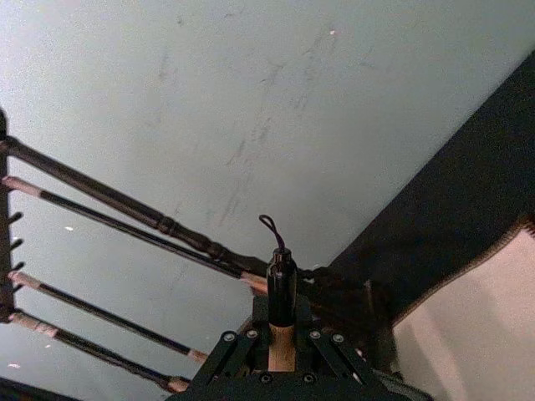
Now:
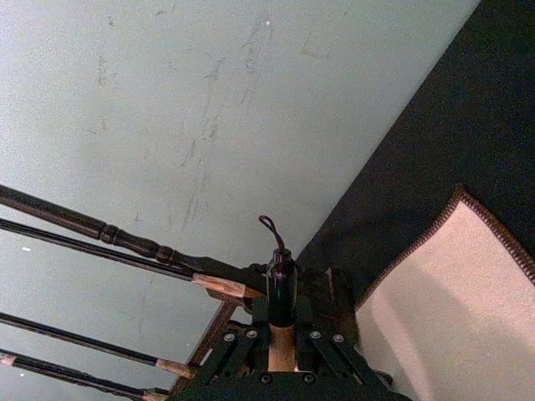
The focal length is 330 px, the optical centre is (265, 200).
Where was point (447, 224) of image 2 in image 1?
[505, 251]
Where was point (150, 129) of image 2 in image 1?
[202, 126]
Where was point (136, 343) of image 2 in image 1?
[160, 330]
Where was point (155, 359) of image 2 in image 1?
[188, 349]
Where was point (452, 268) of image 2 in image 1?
[509, 296]
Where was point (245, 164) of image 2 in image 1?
[290, 168]
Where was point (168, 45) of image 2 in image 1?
[231, 47]
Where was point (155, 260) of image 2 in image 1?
[207, 255]
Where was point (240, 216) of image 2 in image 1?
[278, 218]
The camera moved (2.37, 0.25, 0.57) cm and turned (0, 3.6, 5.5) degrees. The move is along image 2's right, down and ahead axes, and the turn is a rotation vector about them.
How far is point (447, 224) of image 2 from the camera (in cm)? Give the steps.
In image 1: (505, 251)
Lens distortion: small
With the camera's turn undone = (505, 251) rotated by (0, -3.6, -5.5) degrees = (478, 228)
Disparity in x = 478 - 447 = 31 px
Pixels from centre = 478 - 265 = 213 px
Depth = (focal length × move right - pixels from centre × move ahead) / disparity = (330 × 2.37 - 213 × 0.57) / 31 = (782.1 - 121.41) / 31 = 660.69 / 31 = 21.3 cm
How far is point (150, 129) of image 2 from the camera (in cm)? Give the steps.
In image 1: (202, 126)
Lens distortion: small
With the camera's turn undone = (202, 126) rotated by (0, -3.6, -5.5) degrees = (173, 132)
Disparity in x = 173 - 150 = 23 px
Pixels from centre = 173 - 265 = -92 px
Depth = (focal length × move right - pixels from centre × move ahead) / disparity = (330 × 2.37 - (-92) × 0.57) / 23 = (782.1 - (-52.44)) / 23 = 834.54 / 23 = 36.3 cm
